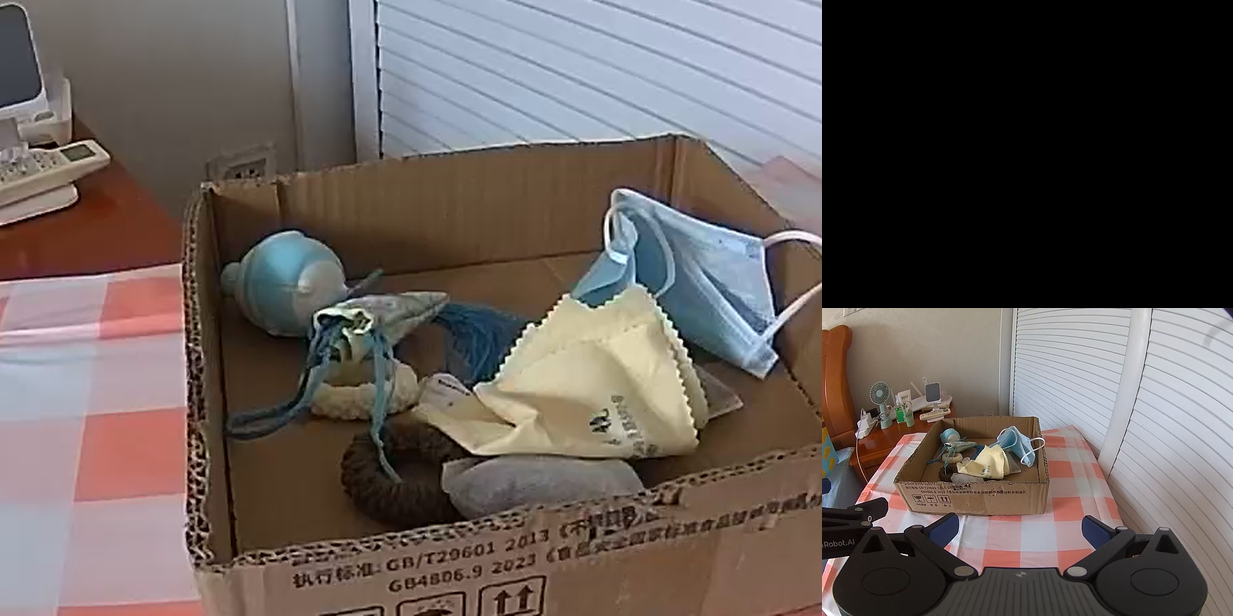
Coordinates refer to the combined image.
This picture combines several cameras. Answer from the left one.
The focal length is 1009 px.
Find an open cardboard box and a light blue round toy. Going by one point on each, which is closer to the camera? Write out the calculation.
Open cardboard box: at (570, 605), depth ~ 29.2 cm
Light blue round toy: at (286, 281), depth ~ 42.8 cm
Compare the depths: 29.2 < 42.8
Closer to the camera: open cardboard box
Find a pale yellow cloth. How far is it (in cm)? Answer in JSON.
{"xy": [583, 382], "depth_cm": 37.1}
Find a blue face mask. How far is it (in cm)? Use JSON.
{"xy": [691, 281], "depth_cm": 40.6}
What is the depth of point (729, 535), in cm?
28.2
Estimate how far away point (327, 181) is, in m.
0.471
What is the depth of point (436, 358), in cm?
44.0
